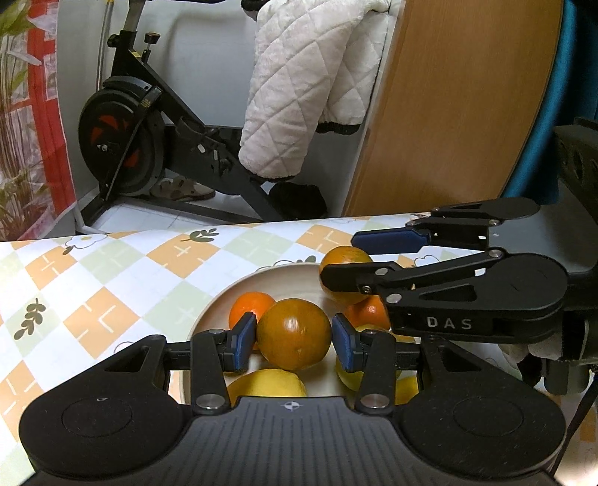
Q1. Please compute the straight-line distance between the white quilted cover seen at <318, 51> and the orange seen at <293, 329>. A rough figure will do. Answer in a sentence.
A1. It comes to 22 in.

